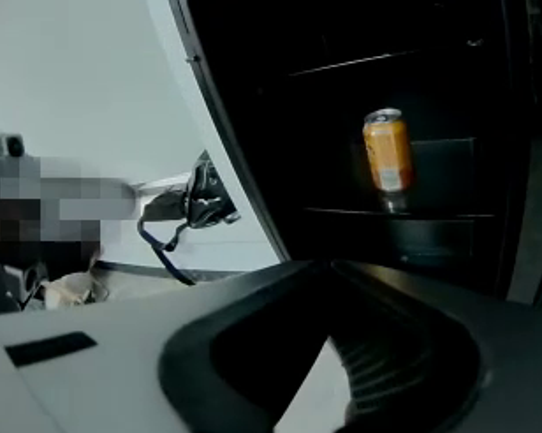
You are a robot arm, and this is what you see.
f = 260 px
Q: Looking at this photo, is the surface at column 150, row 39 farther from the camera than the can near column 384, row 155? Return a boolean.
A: True
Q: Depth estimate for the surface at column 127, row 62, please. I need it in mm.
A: About 836 millimetres.
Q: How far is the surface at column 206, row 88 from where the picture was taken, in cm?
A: About 33 centimetres.
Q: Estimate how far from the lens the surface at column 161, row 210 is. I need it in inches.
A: About 49 inches.
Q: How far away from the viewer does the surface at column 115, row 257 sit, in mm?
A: About 1875 millimetres.
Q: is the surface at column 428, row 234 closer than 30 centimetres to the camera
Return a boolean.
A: False
